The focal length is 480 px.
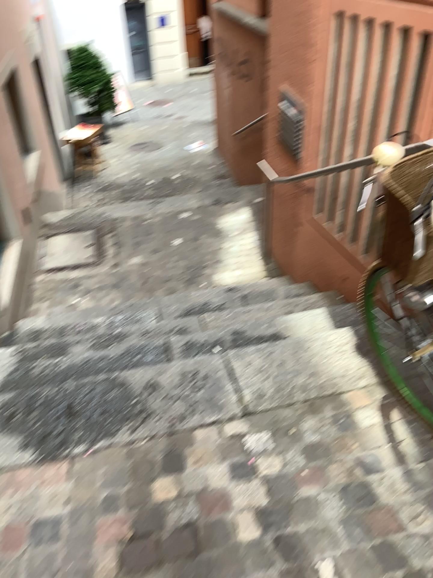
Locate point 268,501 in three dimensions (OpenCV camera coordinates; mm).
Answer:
(173, 713, 1567)

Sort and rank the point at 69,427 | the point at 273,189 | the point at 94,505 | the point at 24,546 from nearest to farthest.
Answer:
1. the point at 24,546
2. the point at 94,505
3. the point at 69,427
4. the point at 273,189

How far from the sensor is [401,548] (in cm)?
141

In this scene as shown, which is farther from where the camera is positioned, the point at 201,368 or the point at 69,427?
the point at 201,368

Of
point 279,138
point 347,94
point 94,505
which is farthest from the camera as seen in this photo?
point 279,138

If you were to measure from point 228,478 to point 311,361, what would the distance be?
708 millimetres

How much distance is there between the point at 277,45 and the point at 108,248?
2349mm

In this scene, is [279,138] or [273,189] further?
[273,189]

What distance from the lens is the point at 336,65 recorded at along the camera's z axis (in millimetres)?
2574

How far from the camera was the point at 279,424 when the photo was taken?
6.08 ft

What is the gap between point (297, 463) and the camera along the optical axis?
1.69 meters

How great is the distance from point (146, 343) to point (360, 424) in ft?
4.00

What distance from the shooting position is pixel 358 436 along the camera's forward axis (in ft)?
5.83

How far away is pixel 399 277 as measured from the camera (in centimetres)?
134

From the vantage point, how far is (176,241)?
15.4ft

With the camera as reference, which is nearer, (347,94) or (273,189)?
(347,94)

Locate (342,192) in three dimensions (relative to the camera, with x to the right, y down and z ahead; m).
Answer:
(0.74, -0.53, 2.80)

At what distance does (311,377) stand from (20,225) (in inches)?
115

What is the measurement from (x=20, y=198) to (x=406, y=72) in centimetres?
337

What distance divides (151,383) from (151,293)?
187cm

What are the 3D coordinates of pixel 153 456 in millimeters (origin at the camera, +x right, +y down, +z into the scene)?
(-229, 637, 1764)

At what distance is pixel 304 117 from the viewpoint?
9.84 feet

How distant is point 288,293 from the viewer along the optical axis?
3.32 meters
